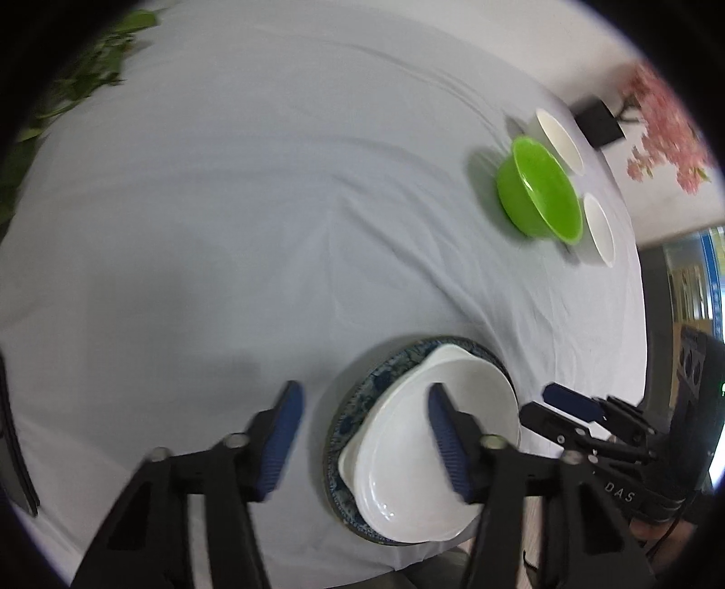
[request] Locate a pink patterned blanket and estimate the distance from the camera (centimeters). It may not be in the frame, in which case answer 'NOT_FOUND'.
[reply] NOT_FOUND
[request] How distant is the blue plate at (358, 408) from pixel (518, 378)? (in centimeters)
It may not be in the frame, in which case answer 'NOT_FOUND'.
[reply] 17.1 centimetres
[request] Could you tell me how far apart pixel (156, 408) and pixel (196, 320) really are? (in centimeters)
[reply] 7.1 centimetres
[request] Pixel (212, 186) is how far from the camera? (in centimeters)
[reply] 17.1 centimetres
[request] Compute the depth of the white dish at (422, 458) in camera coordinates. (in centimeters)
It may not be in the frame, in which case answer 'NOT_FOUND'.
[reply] 18.7 centimetres
